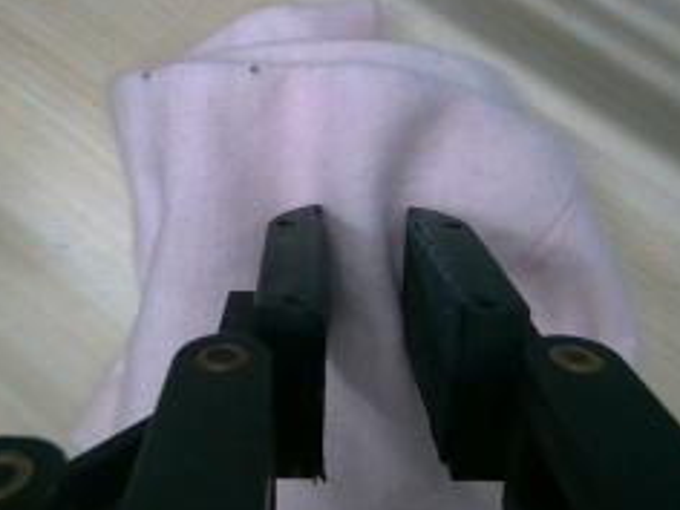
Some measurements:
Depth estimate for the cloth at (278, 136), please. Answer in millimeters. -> It's 106 mm away.
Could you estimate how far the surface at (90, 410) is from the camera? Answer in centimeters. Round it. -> Around 14 cm.
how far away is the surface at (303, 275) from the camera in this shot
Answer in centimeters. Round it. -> Roughly 8 cm from the viewpoint.
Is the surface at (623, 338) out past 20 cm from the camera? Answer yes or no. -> No.
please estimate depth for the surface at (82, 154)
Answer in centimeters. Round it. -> 14 cm, roughly.
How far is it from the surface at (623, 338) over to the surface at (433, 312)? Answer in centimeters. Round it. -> Roughly 5 cm.
